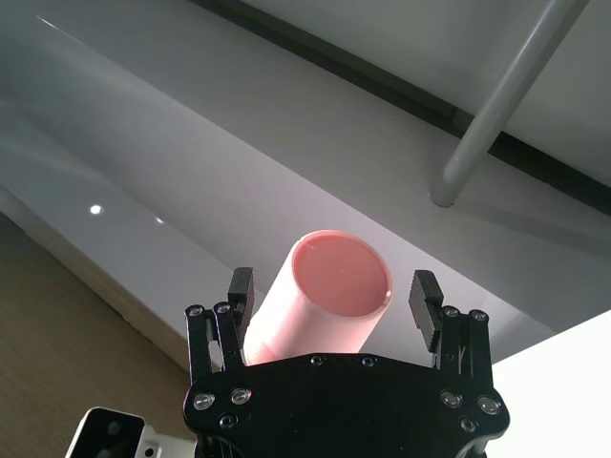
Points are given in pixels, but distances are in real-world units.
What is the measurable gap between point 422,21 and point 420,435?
849mm

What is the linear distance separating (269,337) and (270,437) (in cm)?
11.0

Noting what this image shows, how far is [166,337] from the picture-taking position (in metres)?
1.057

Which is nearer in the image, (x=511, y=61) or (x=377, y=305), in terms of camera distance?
(x=377, y=305)

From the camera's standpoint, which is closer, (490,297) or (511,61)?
(511,61)

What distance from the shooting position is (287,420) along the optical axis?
9.9cm

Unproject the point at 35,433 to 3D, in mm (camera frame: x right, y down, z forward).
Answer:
(-613, 452, 841)

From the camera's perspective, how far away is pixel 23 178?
1269mm

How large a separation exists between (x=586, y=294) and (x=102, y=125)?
4.098 ft

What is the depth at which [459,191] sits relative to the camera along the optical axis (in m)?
0.693

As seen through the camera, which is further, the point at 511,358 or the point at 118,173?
the point at 118,173

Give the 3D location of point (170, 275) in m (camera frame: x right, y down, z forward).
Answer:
(-0.409, 0.126, 1.118)

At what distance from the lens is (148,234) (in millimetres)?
1192

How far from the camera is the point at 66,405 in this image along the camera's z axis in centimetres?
89.7

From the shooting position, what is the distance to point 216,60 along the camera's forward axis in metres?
0.968

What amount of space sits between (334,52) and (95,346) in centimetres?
104.3

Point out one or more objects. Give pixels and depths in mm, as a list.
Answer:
- cup [326, 306]: 173 mm
- grey rail [506, 94]: 549 mm

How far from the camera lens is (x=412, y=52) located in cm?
81.7
